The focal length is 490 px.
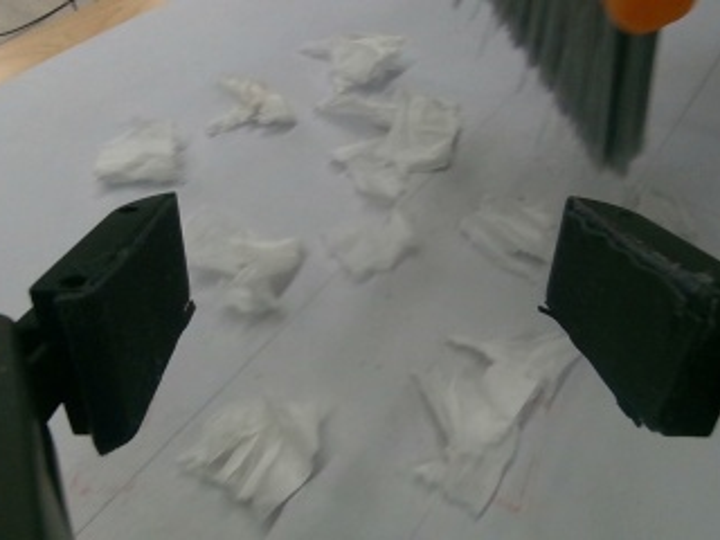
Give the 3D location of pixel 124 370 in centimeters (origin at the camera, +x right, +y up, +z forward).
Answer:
(-3.7, -1.6, 7.6)

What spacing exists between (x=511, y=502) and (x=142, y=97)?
0.318 metres

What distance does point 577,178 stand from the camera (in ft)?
0.888

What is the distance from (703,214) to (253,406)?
0.787 feet

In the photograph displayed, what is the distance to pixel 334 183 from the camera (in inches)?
10.62

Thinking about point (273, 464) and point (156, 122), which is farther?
point (156, 122)

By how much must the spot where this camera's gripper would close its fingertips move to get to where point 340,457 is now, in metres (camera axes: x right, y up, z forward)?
(-0.008, -0.075, 0.075)

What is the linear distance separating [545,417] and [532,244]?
8.3 cm

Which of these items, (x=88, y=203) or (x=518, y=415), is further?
(x=88, y=203)

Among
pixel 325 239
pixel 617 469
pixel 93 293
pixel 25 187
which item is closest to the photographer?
pixel 93 293

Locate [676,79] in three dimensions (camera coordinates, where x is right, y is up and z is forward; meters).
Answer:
(0.207, 0.125, 0.327)

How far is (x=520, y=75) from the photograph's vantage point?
1.089 feet

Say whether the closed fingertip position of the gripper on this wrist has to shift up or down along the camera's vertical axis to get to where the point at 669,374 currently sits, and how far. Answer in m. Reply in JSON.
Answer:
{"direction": "down", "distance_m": 0.021}

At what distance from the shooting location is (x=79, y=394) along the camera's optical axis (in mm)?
74

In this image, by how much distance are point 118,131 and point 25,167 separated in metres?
0.057

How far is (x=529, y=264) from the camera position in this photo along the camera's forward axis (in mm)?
234

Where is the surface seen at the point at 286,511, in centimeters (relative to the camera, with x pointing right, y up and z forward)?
(-2.6, -8.6, 17.1)

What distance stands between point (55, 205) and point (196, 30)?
193 millimetres

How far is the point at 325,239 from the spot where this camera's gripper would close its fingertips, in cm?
13.8

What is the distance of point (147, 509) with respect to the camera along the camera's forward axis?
0.172 meters

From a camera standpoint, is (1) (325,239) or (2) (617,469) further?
(1) (325,239)

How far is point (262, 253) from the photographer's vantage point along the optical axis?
0.228 metres

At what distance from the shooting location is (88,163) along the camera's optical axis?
28.4 cm

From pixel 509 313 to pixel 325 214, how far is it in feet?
0.342

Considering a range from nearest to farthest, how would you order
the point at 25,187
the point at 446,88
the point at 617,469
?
the point at 617,469 < the point at 25,187 < the point at 446,88

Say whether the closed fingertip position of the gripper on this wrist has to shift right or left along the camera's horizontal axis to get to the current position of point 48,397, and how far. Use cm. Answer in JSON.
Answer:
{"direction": "left", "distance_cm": 4.6}

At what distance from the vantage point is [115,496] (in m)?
0.174
